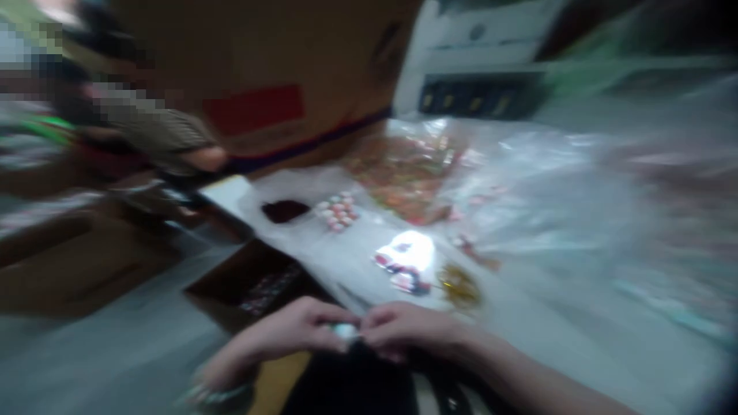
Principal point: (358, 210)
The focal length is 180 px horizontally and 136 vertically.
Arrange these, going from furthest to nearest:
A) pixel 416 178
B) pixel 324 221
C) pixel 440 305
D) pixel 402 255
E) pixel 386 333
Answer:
pixel 416 178 > pixel 324 221 > pixel 402 255 > pixel 440 305 > pixel 386 333

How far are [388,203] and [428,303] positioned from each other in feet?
1.048

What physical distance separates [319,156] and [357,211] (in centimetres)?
28.6

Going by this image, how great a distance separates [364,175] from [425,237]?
1.163 ft

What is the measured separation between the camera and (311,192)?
54.1cm

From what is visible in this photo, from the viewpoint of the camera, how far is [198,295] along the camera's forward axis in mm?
540

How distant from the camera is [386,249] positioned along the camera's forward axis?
1.405 ft

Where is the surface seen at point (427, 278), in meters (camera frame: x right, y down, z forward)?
(0.141, 0.184, 0.373)

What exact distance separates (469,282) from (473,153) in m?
0.459

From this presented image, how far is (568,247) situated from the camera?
0.228 meters

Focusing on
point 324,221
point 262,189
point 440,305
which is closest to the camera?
point 440,305

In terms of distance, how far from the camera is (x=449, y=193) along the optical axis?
0.483 metres

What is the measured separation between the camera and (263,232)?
469mm

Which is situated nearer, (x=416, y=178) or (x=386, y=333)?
(x=386, y=333)

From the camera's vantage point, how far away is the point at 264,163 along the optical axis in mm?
573

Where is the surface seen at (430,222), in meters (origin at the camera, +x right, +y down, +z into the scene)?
(0.187, 0.043, 0.479)

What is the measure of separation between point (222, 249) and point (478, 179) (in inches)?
61.22

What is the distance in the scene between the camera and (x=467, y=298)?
1.100 ft

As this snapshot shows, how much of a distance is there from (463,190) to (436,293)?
0.327 meters

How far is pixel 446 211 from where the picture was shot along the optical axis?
0.468 metres

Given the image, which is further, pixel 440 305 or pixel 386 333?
pixel 440 305

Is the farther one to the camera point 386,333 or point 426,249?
point 426,249

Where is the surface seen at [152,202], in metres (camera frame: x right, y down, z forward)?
(-1.425, -0.068, 1.264)
